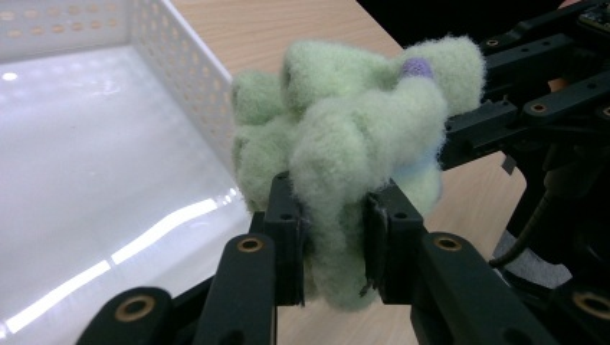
**Question:** Would you say the spot at (573, 39) or the spot at (335, 230) is farther from the camera? Answer in a sentence.
**Answer:** The spot at (573, 39), it's more distant.

**Question:** I want the one farther from the camera, the spot at (161, 45) or the spot at (430, 227). Answer in a sentence.
**Answer:** I'd go with the spot at (430, 227).

**Question:** What's the z-distance of the spot at (256, 118) from the camera? Tell me briefly.
**Answer:** Approximately 3.9 inches.

**Question:** Find out if the spot at (66, 58) is farther than 17 inches from the camera
Write 1 for yes and 0 for no.
**Answer:** 0

